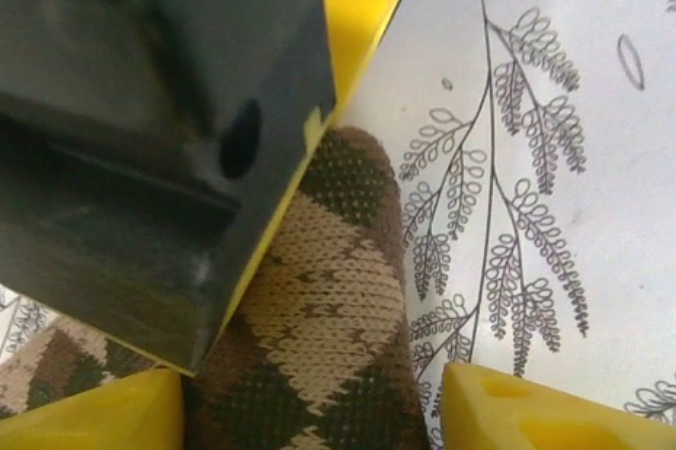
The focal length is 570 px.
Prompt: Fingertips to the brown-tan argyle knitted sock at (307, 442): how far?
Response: 0.007 meters

